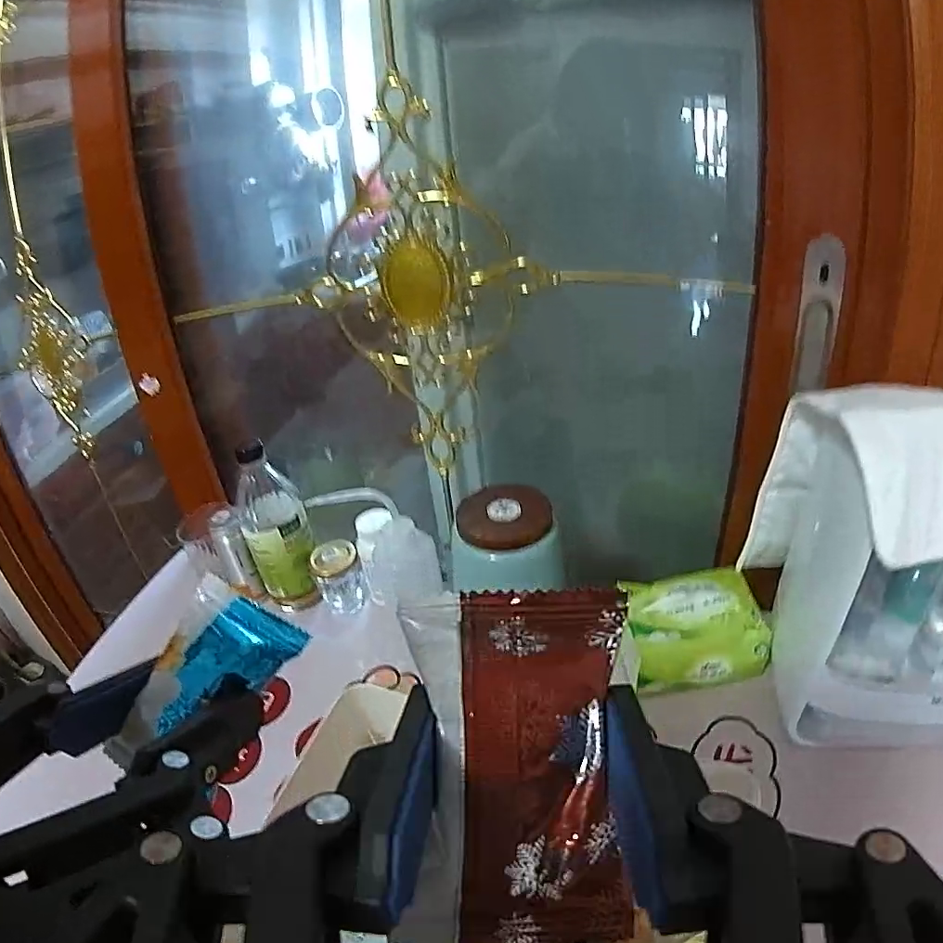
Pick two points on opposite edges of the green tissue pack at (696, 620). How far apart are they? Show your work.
True size ≈ 10.3 cm
Edges: (690, 574), (706, 685)
Apparent size = √((706 - 690)² + (685 - 574)²) = 112 px
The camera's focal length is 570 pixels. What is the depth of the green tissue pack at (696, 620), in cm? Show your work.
Depth = focal length × true size / apparent size = 570 × 10.3 / 112 = 52.4 cm
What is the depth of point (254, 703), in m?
0.16
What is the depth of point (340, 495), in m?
0.61
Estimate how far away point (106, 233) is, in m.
0.43
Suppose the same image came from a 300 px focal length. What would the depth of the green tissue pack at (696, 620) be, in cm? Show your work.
Depth = focal length × true size / apparent size = 300 × 10.3 / 112 = 27.6 cm
